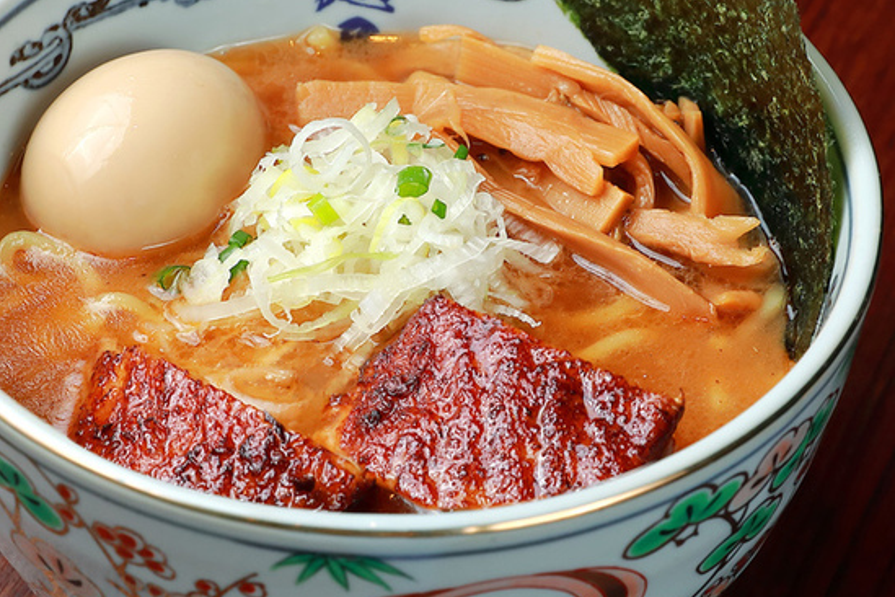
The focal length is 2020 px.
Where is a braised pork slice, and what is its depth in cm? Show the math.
Pixel: (493, 415)
Opposite edges: (343, 405), (672, 428)
Span in the image = √((672 − 343)² + (428 − 405)²) = 330 px
Real span ≈ 6.5 cm
Distance from the camera = focal length × real span / span in the image = 2020 × 6.5 / 330 = 39.8 cm
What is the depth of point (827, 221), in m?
0.41
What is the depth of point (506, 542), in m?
0.33
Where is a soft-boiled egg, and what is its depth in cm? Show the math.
Pixel: (142, 152)
Opposite edges: (25, 211), (253, 97)
Span in the image = √((253 − 25)² + (211 − 97)²) = 255 px
Real span ≈ 5.7 cm
Distance from the camera = focal length × real span / span in the image = 2020 × 5.7 / 255 = 45.2 cm
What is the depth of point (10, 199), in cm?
46.3
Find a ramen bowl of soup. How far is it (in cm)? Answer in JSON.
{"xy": [317, 356], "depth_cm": 43.6}
